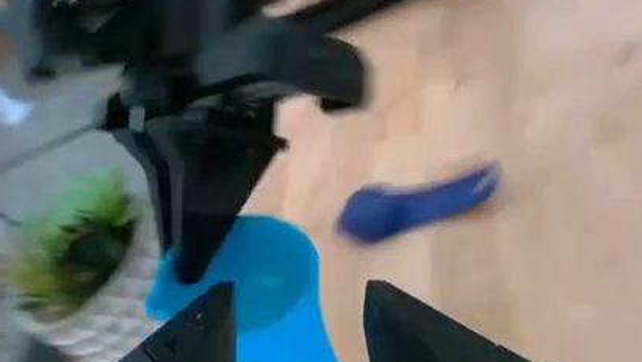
Query: Where along the depth axis is the point at 613,264, counting from the camera? A rough figure will do.
Result: 13 in
Query: Where along the depth axis is the point at 625,99, counting from the camera? A rough figure will do.
Result: 16 in
Query: Where along the depth axis is the point at 52,162, counting from the camera? A rough figure will do.
Result: 125 in
Query: Where along the depth axis is the point at 509,215, counting from the camera? A rough figure will do.
Result: 15 in
Query: Where along the depth axis is the point at 135,293, counting from the camera? A rough figure will do.
Result: 13 in
Query: Where along the depth axis is the point at 526,312, counting from the camera? A rough figure will do.
Result: 13 in
Query: please estimate depth for the point at 293,104
A rough figure will do.
Result: 24 in
